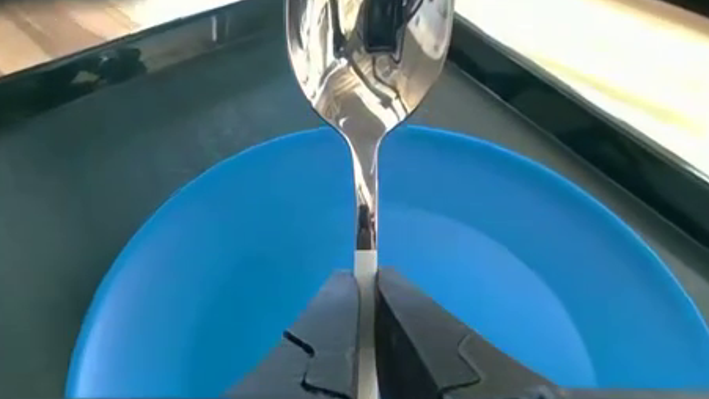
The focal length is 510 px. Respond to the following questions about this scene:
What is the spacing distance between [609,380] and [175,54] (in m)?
0.312

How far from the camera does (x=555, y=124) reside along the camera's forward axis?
308 mm

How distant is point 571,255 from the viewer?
0.808 feet

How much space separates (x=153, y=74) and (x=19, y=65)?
0.101m

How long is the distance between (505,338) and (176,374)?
139mm

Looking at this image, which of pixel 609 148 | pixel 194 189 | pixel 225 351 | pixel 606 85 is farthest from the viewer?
pixel 606 85

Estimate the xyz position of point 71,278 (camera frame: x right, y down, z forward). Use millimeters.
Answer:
(-136, 38, 233)

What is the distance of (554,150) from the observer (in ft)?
1.001

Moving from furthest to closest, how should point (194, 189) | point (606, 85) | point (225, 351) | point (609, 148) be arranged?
point (606, 85), point (609, 148), point (194, 189), point (225, 351)

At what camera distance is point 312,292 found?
23.2cm

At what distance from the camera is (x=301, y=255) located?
246mm

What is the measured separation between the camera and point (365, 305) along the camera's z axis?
0.298ft

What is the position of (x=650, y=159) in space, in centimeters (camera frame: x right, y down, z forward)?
(15.2, -2.1, 27.4)

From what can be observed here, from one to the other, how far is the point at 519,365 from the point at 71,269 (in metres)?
0.234

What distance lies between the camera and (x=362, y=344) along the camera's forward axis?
89 millimetres

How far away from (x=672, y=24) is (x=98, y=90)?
0.417m

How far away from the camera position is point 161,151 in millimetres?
290

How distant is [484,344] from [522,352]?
0.162 meters

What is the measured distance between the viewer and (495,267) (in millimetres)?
246

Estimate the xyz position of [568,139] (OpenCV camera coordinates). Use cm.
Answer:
(12.2, -3.5, 30.3)

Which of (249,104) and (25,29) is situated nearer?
(249,104)

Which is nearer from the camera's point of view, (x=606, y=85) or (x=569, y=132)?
(x=569, y=132)

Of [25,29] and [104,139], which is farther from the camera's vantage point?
[25,29]
